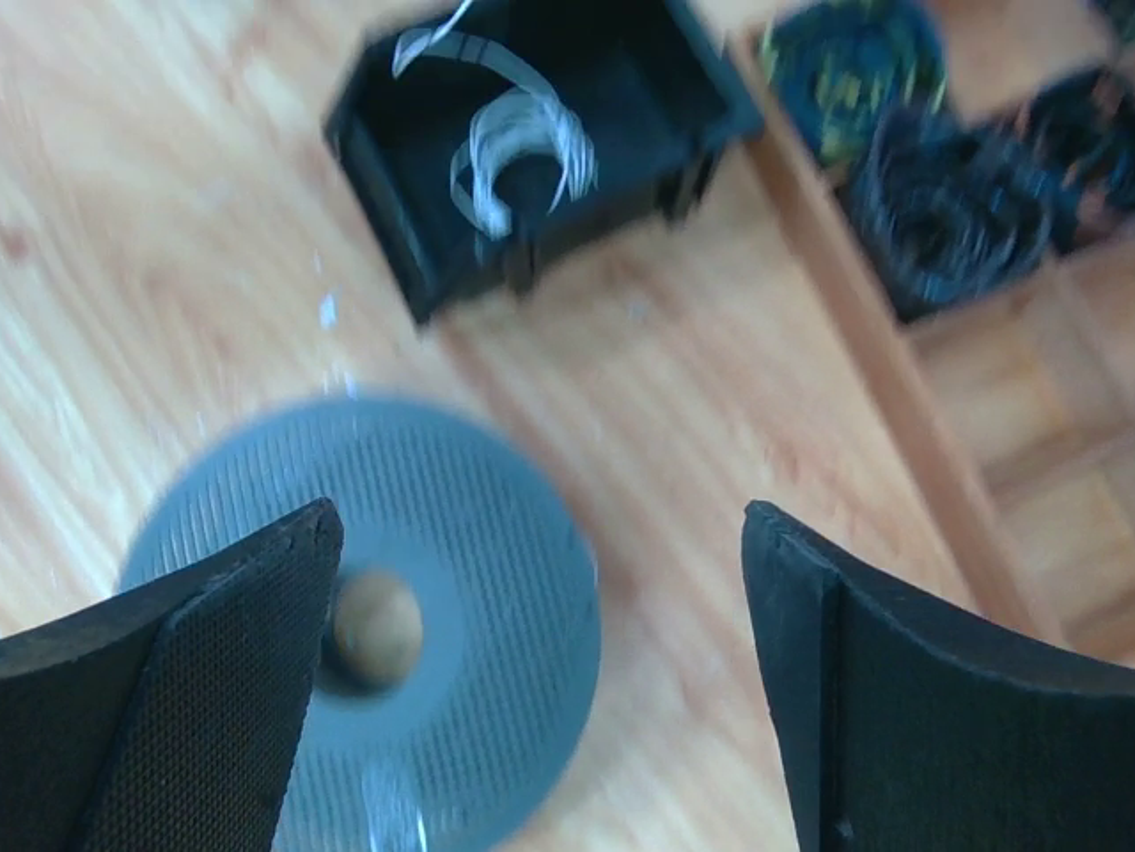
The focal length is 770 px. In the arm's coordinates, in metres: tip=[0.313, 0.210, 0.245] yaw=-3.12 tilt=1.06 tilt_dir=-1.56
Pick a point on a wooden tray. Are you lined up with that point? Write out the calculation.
Wooden tray: pixel (1103, 403)
Where the gripper would land if lowered vertically: (548, 547)
Gap right in the image ≈ 0.266 m
Gap up in the image ≈ 0.070 m
Image right, in the arm's axes = (cos(yaw), sin(yaw)) = (cos(-3.12), sin(-3.12)) = (-1.000, -0.022)
Image up, in the arm's axes = (-sin(yaw), cos(yaw)) = (0.022, -1.000)
Move = gap right * image right + gap up * image up = 0.266 * (-1.000, -0.022) + 0.070 * (0.022, -1.000) = (-0.264, -0.076) m
Target = tip + move = (0.313, 0.210) + (-0.264, -0.076) = (0.049, 0.134) m
Length of the move = sqrt((-0.264)^2 + (-0.076)^2) = 0.275 m
Lined up (within 0.02 m)? 0.275 >= 0.02, so no
